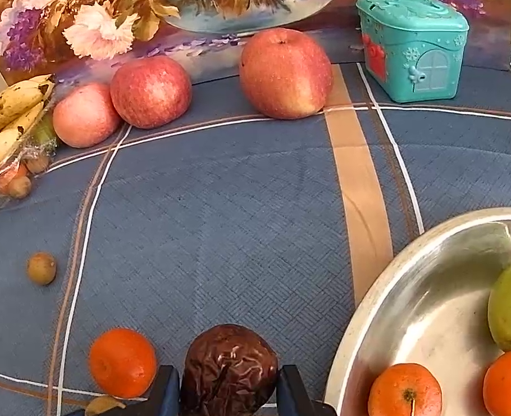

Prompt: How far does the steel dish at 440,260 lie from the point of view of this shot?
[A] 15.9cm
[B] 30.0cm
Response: [A]

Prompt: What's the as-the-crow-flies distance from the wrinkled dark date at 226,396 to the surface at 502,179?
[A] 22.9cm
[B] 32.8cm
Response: [A]

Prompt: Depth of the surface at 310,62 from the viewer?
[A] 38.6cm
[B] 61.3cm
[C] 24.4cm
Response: [C]

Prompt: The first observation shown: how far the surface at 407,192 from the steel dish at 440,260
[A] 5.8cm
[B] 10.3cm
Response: [A]

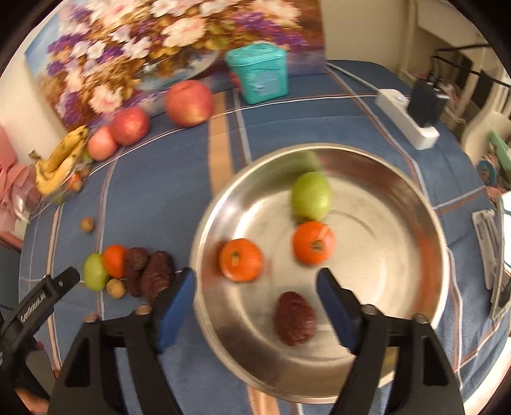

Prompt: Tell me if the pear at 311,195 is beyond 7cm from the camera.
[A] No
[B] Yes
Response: [B]

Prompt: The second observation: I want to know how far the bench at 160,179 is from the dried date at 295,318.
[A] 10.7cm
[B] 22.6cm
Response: [B]

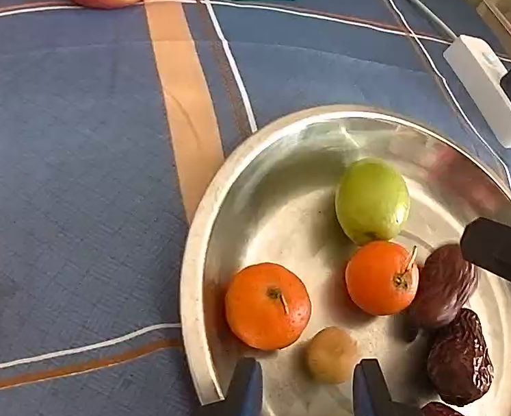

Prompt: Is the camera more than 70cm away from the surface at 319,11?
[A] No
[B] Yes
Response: [A]

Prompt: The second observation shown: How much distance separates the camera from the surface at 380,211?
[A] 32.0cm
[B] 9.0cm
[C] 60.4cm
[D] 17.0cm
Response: [D]

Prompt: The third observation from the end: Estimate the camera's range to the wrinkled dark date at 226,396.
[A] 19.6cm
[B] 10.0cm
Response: [B]

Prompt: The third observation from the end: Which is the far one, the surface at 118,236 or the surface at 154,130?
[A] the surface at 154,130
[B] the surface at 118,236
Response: [A]

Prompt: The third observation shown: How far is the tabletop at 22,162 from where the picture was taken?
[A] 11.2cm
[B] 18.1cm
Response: [B]

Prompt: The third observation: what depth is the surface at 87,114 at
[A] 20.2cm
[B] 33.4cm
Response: [A]

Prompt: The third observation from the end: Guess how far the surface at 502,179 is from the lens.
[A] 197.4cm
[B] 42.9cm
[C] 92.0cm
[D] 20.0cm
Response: [D]

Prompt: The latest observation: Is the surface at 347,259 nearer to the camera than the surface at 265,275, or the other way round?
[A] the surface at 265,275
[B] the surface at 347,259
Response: [A]

